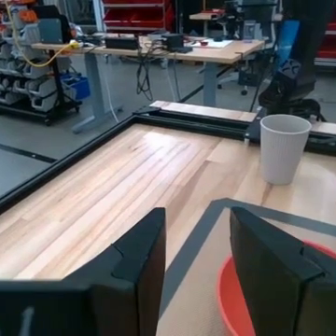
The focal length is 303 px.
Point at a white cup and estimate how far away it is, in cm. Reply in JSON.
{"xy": [283, 148], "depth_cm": 50.5}
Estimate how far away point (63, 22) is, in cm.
249.0
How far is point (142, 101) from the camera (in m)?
3.378
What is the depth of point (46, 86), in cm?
298.0
